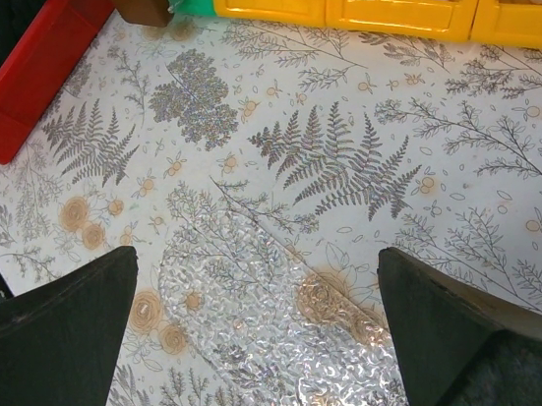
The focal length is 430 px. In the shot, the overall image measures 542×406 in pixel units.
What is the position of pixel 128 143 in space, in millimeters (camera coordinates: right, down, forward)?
(-158, -66, 466)

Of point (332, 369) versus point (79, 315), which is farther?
point (332, 369)

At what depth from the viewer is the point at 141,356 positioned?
39.0 cm

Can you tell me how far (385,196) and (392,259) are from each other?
22.7 cm

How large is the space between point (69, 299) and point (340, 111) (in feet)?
1.082

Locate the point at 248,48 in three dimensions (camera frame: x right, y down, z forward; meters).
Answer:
(-0.024, -0.161, 0.443)

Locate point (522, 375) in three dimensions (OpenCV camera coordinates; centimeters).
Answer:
(4.0, 2.8, 6.9)

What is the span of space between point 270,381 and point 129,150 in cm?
28.1

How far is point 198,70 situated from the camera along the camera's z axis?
0.460 meters

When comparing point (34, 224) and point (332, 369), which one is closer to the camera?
point (332, 369)

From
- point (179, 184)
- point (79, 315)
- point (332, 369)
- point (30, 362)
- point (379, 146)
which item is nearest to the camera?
point (30, 362)

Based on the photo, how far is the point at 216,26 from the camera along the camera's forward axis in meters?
0.467

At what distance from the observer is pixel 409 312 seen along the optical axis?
0.120 meters

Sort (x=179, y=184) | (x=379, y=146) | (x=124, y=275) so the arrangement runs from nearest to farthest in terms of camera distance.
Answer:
1. (x=124, y=275)
2. (x=379, y=146)
3. (x=179, y=184)

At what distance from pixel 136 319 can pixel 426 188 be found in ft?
0.945

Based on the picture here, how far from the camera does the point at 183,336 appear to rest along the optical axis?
1.251ft

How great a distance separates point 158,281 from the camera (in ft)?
1.329

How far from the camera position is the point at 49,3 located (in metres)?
0.456

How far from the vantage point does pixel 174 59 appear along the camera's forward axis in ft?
1.560

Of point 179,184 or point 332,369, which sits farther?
point 179,184

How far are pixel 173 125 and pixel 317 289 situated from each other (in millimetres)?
232

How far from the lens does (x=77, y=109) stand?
20.04 inches

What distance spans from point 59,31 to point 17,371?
509 mm
